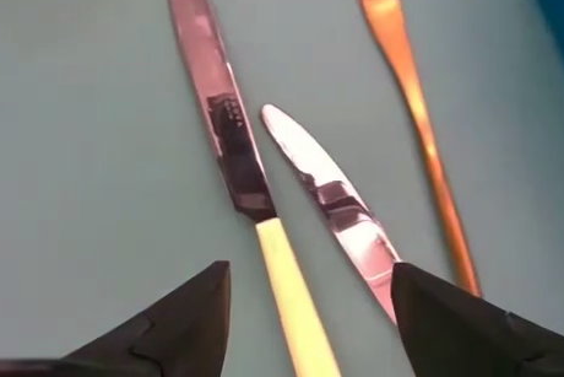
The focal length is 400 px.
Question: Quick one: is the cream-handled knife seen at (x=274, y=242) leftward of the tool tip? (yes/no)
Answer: Yes.

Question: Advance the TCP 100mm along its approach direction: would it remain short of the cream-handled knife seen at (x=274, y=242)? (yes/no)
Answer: No.

